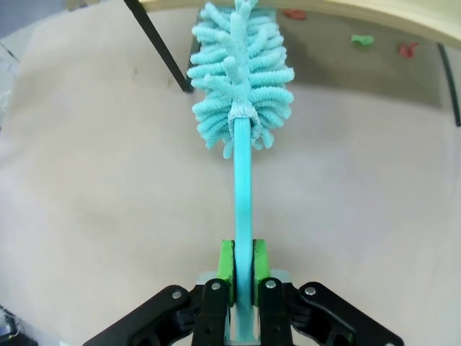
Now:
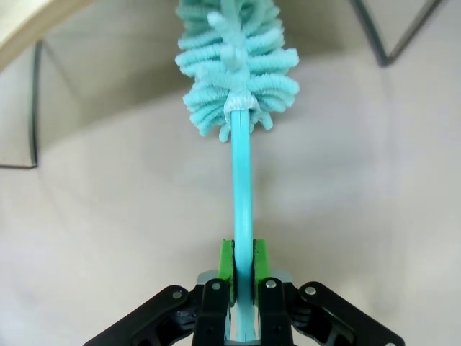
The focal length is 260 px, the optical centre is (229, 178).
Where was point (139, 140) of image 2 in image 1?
[316, 109]
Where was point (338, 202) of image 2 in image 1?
[427, 193]
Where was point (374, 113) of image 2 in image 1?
[451, 150]
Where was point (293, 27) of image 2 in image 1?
[420, 83]
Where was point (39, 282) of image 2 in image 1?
[132, 204]
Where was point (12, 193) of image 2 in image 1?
[133, 106]
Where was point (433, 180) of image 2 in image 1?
out of view
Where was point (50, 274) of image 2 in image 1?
[158, 198]
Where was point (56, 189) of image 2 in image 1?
hidden
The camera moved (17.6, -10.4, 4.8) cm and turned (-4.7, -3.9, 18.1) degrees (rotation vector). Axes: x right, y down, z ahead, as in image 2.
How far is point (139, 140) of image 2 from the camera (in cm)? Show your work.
In image 1: (316, 109)
Lens distortion: too large to triangulate
Depth ≈ 23.4 cm
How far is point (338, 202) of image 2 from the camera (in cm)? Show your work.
In image 1: (427, 193)
Lens distortion: too large to triangulate
Depth ≈ 19.9 cm
